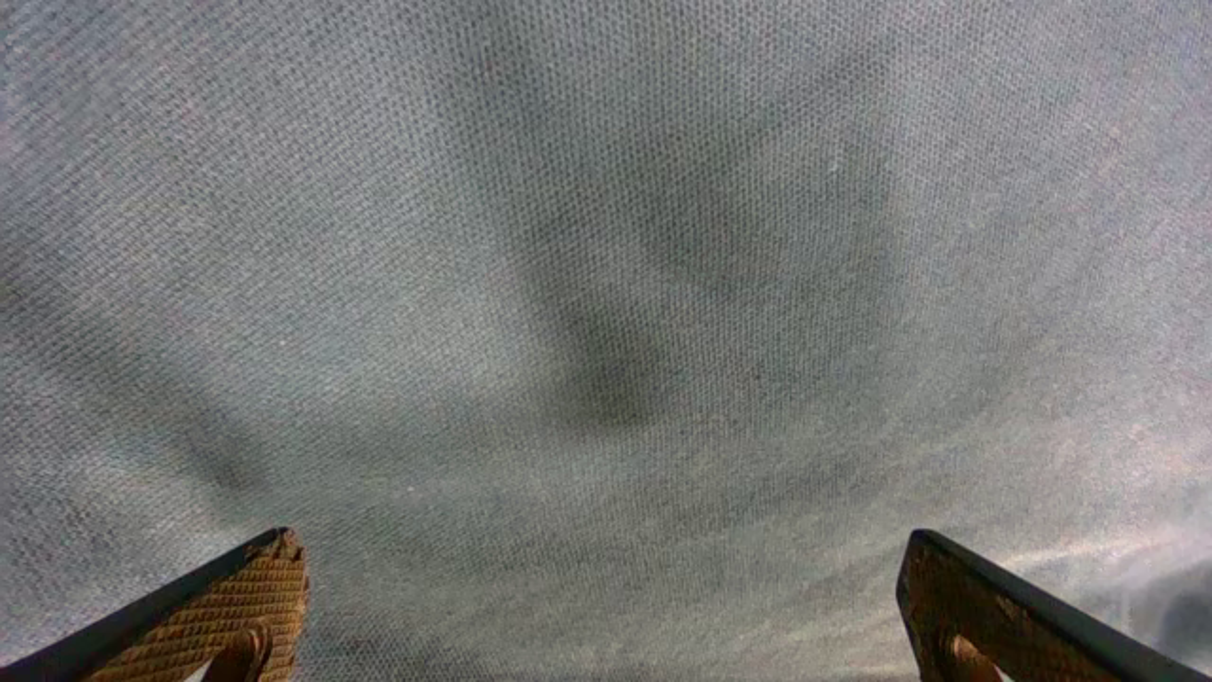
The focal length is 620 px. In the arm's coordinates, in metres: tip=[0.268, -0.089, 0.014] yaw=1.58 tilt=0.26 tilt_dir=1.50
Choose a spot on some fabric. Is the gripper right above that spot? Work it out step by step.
Fabric: at (599, 302)
Spot straight below the gripper: (566, 457)
Gap right in the image ≈ 0.006 m
Gap up in the image ≈ 0.032 m
Image right, in the arm's axes = (cos(yaw), sin(yaw)) = (cos(1.58), sin(1.58)) = (-0.009, 1.000)
Image up, in the arm's axes = (-sin(yaw), cos(yaw)) = (-1.000, -0.009)
Move = gap right × image right + gap up × image up = 0.006 × (-0.009, 1.000) + 0.032 × (-1.000, -0.009) = (-0.032, 0.006) m
Target = tip + move = (0.268, -0.089) + (-0.032, 0.006) = (0.236, -0.083) m
Length of the move = √((-0.032)² + 0.006²) = 0.033 m
Lined up (within 0.02 m)? 0.033 ≥ 0.02, so no
